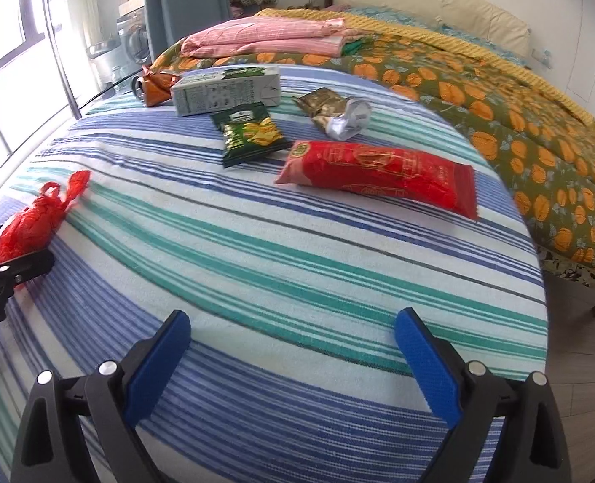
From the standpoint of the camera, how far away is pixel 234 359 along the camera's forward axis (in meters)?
0.102

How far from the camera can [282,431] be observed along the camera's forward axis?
8.3cm

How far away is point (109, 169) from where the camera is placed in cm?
19.4

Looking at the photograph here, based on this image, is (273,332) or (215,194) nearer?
(273,332)

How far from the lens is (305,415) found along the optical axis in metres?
0.088

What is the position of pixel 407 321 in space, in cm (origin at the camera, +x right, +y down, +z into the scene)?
(4.6, 3.3, 9.8)

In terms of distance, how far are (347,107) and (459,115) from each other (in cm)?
26.8

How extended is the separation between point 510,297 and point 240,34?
0.565 metres

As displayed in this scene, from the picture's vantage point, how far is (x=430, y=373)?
7.4 centimetres

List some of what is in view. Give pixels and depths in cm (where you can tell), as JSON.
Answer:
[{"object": "orange-flowered cover", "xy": [502, 105]}, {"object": "floor", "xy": [586, 345]}, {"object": "red snack packet", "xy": [379, 177], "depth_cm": 14.0}]

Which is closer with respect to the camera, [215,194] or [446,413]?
[446,413]

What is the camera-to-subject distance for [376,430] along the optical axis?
0.082 metres

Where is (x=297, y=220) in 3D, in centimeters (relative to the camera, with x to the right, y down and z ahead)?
(0.0, -1.2, 15.1)

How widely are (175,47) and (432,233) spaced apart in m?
0.645

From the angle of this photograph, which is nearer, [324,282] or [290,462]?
[290,462]

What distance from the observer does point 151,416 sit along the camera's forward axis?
3.21 inches

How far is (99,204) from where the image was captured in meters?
0.164

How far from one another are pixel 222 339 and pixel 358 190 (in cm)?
11.6
